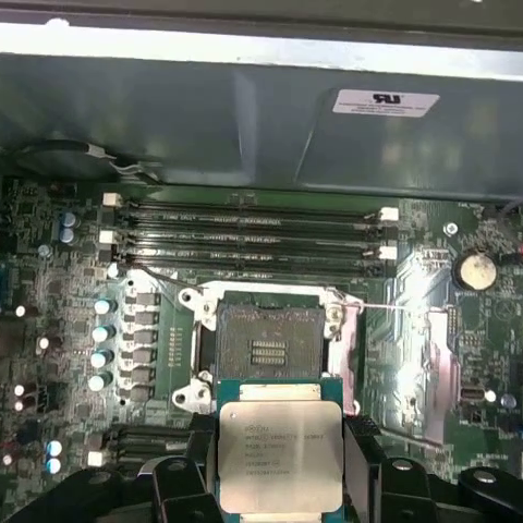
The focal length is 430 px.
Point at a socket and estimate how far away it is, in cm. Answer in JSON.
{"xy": [269, 344], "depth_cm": 23.7}
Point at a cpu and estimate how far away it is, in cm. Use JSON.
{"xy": [280, 451], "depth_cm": 14.4}
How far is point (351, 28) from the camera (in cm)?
9.8
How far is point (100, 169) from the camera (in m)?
0.227
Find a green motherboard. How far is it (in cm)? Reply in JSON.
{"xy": [72, 272], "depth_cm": 24.4}
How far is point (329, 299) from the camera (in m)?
0.241
